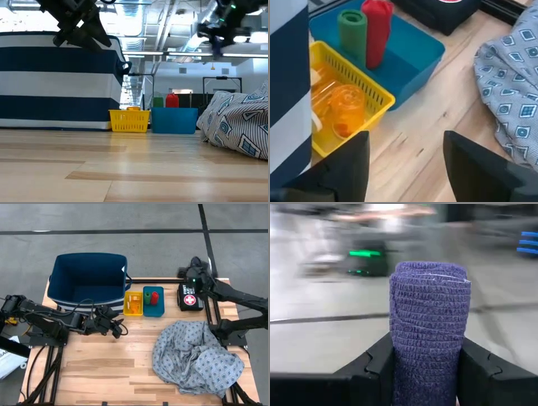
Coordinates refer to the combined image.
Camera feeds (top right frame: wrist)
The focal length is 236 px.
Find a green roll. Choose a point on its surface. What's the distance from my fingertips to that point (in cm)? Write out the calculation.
Where the fingertips would meet: at (410, 140), depth ≈ 11.0 cm
Green roll: at (350, 30), depth ≈ 30.9 cm
Forward = object depth - fingertip depth = 30.9 - 11.0 = 19.9 cm
Right of the fingertips ≈ -6.0 cm
Down from the fingertips ≈ -10.9 cm
Straight-line distance = √(forward² + right² + down²) = √(19.9² + (-6.0)² + (-10.9)²) = 23.5 cm
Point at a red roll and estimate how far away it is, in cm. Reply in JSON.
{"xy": [377, 30], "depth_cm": 34.3}
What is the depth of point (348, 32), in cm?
31.2
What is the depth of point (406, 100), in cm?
36.6
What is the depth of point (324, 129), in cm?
31.4
